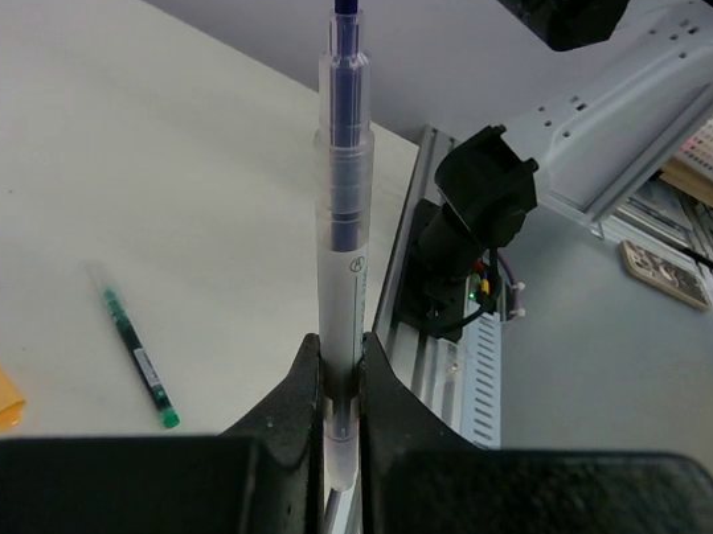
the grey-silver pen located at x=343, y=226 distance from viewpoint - 9.5cm.
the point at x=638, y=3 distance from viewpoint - 32.2cm.
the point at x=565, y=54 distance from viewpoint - 69.2cm.
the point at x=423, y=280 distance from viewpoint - 51.6cm.
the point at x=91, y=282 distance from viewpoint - 37.5cm.
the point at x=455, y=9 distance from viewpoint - 68.2cm.
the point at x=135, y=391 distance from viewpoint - 33.5cm.
